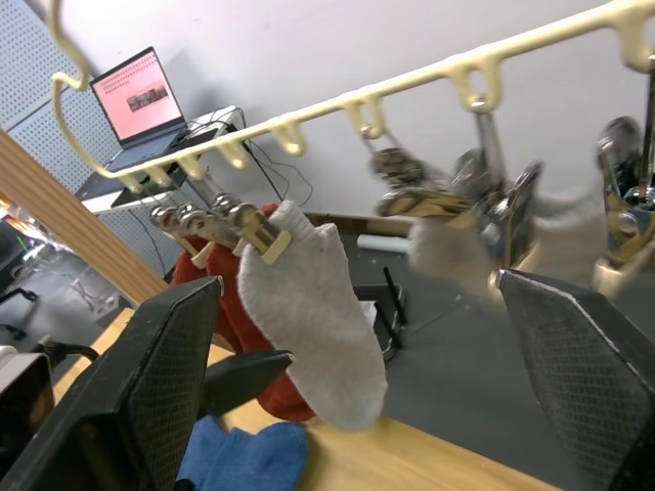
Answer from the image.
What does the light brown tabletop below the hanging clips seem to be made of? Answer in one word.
Wood

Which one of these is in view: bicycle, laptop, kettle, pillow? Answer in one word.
Laptop

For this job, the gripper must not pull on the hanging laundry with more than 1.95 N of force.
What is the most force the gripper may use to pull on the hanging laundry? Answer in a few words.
1.95 N

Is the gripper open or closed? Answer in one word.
Open

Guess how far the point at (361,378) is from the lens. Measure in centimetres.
30.7 cm.

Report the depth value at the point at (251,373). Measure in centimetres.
20.2 cm.

